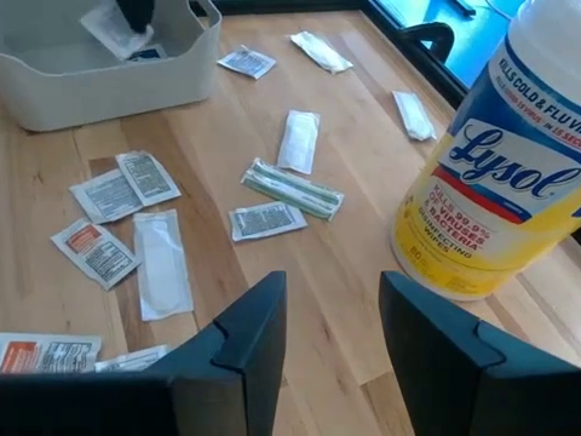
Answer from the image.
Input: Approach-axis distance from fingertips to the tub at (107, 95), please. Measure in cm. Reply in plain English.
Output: The forward distance from the fingertips along the gripper's axis to the tub is 25.2 cm.
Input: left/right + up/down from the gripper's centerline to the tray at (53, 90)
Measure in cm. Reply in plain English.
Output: You point straight at the tray after moving 20.7 cm left and 4.2 cm up.
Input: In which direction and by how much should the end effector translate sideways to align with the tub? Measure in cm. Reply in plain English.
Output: The sideways correction needed to align the end effector with the tub is 17.7 cm left.
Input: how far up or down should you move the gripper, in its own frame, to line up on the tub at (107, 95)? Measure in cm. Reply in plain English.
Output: The up/down offset of the tub at (107, 95) from the tool axis, in the gripper's own frame, is 3.7 cm up.
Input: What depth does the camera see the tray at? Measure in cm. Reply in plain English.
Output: The tray has a depth from the camera of 30.7 cm.
